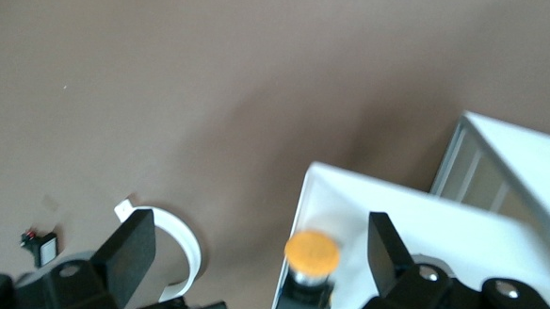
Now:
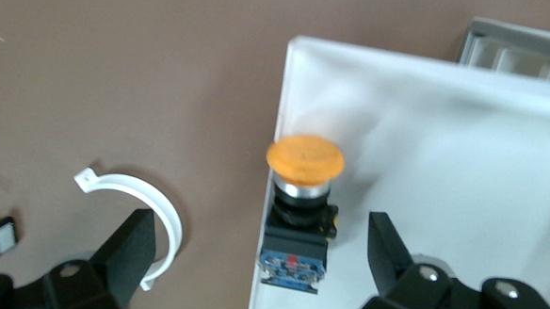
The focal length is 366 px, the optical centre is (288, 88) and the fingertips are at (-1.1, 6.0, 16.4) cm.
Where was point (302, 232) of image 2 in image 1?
[305, 305]
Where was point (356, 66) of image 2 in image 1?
[355, 196]
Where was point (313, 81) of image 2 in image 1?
[322, 196]
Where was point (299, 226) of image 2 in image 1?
[303, 301]
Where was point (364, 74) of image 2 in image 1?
[361, 202]
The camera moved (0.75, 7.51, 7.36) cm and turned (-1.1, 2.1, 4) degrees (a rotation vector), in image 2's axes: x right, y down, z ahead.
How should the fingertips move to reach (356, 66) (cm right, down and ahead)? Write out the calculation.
Same point in image 1: (355, 196)
Lens distortion: small
Without the rotation = (355, 196) rotated by (1.1, -2.1, -4) degrees = (348, 183)
Shift in y = 183 - 66 = 117 px
Pixels from centre = 183 - 88 = 95 px
Depth = (focal length * move down - pixels from centre * move ahead) / shift = (366 * 7.51 - 95 * 7.36) / 117 = (2748.66 - 699.2) / 117 = 2049.46 / 117 = 17.5 cm
Right of the camera = (x - centre x) * depth / focal length = (356 - 288) * 17.5 / 366 = 3.3 cm
Down from the camera = (y - centre y) * depth / focal length = (66 - 88) * 17.5 / 366 = -1.1 cm
From the fingertips = (right, down, depth) - fingertips = (3.3, -1.1, 17.5) - (-1.1, 6.0, 16.4) = (4.4, -7.1, 1.1) cm
Would closing now pinch that exact spot? no
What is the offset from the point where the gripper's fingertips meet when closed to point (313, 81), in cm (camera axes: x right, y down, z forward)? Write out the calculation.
Same point in image 1: (322, 196)
Lens distortion: small
Without the rotation = (322, 196) rotated by (1.1, -2.1, -4) degrees = (316, 186)
Shift in y = 186 - 81 = 105 px
Pixels from centre = 186 - 88 = 98 px
Depth = (focal length * move down - pixels from centre * move ahead) / shift = (366 * 7.51 - 98 * 7.36) / 105 = (2748.66 - 721.28) / 105 = 2027.38 / 105 = 19.3 cm
Right of the camera = (x - centre x) * depth / focal length = (313 - 288) * 19.3 / 366 = 1.3 cm
Down from the camera = (y - centre y) * depth / focal length = (81 - 88) * 19.3 / 366 = -0.4 cm
From the fingertips = (right, down, depth) - fingertips = (1.3, -0.4, 19.3) - (-1.1, 6.0, 16.4) = (2.4, -6.4, 2.9) cm
Would closing now pinch that exact spot? no
